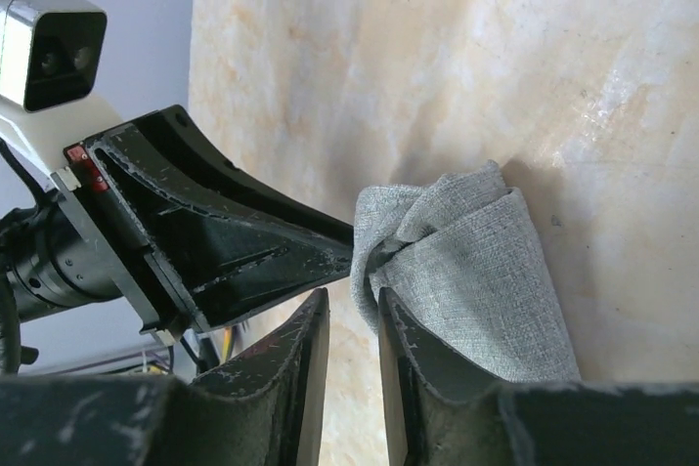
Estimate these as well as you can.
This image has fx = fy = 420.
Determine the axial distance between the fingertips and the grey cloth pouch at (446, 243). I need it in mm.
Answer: 13 mm
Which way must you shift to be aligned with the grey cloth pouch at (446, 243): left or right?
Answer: right
